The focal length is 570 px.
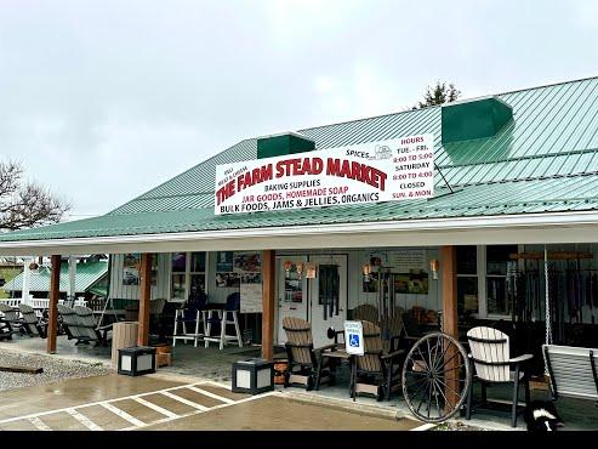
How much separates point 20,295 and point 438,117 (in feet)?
75.4

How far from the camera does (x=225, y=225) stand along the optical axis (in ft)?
30.9

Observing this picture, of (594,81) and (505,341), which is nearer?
(505,341)

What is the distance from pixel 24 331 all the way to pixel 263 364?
33.3ft

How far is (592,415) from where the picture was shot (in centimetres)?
732

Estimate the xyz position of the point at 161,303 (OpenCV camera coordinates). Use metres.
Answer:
(-3.51, 2.04, 14.68)

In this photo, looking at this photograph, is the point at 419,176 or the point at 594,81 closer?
the point at 419,176

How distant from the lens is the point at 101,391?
897 centimetres

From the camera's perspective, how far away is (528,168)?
931cm

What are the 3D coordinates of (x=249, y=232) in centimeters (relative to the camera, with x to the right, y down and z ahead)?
(-76, 12, 873)

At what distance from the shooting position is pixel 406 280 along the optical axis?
11098mm

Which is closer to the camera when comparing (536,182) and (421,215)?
(421,215)

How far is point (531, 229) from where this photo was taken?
20.8 ft

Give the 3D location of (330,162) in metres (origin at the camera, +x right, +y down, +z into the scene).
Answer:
(0.51, -1.00, 9.06)

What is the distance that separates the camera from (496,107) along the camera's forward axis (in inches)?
456

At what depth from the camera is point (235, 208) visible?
10423 millimetres

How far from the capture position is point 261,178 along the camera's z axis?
10010mm

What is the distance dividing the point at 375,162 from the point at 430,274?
10.6 ft

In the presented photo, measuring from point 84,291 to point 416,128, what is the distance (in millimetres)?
14446

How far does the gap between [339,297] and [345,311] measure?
0.31m

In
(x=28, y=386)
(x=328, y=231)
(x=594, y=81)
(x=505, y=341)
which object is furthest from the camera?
(x=594, y=81)

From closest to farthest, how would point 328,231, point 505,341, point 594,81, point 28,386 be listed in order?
point 505,341
point 328,231
point 28,386
point 594,81

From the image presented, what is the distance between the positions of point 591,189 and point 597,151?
2.58 meters
